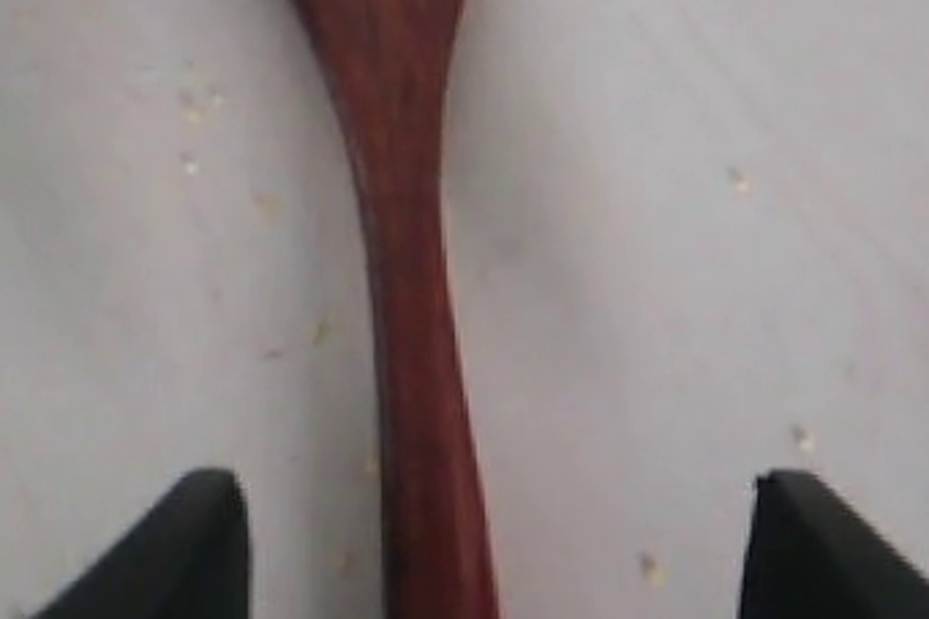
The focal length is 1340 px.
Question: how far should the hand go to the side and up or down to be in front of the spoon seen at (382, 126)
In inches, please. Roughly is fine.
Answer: 1 in left, 1 in up.

